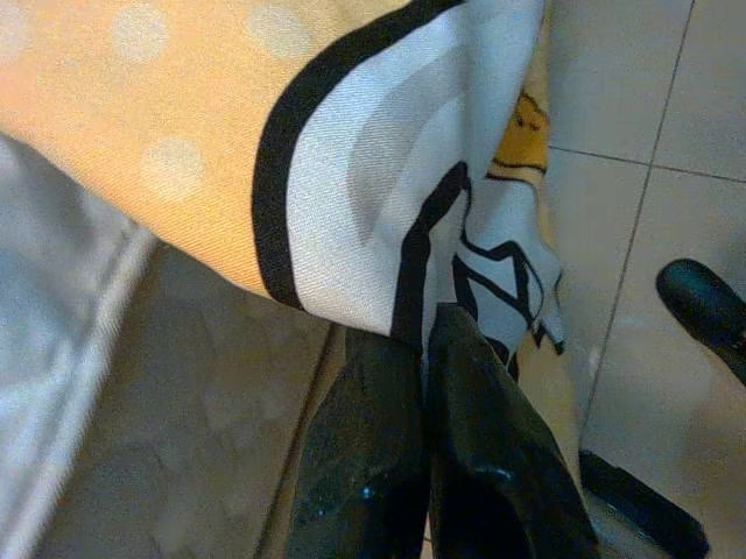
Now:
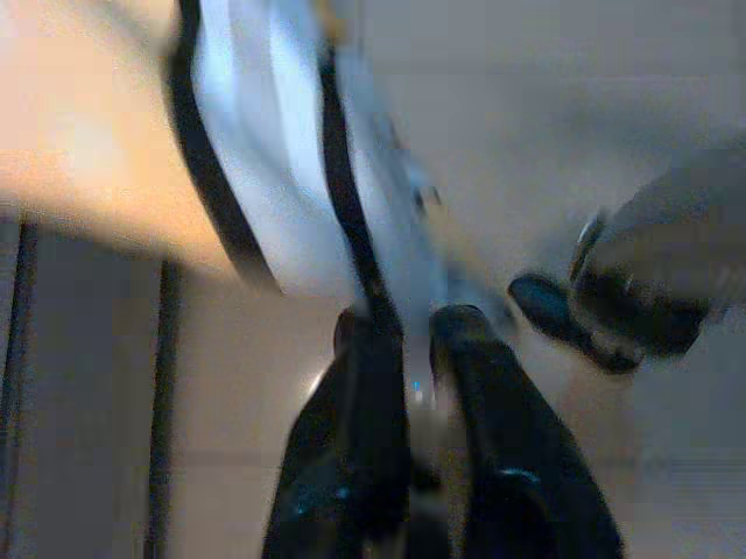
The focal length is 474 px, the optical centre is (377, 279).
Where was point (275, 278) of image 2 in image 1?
moved
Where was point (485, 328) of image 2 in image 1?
on the gripper
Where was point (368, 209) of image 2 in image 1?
moved
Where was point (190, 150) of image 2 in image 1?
moved
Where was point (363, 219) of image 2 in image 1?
moved
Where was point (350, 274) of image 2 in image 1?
moved
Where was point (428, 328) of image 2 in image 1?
on the gripper
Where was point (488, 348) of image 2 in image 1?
on the gripper
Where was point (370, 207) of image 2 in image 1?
moved
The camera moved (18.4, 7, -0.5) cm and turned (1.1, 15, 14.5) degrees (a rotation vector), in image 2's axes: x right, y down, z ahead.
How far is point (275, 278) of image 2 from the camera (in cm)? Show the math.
Match in image 1: it moved, so can't triangulate
Estimated depth: about 9.1 cm
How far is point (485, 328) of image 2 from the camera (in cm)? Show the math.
Match in image 1: it moves with the camera, so can't triangulate
Estimated depth: about 8.5 cm
